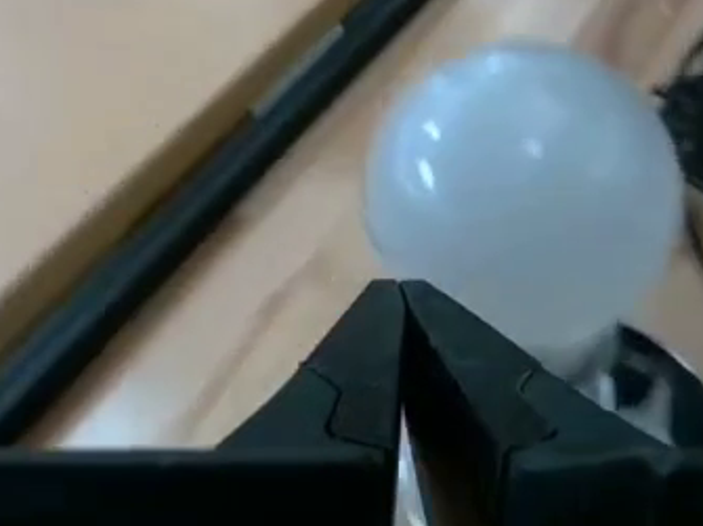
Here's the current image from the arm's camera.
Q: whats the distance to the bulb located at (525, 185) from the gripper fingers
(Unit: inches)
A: around 1.1 inches
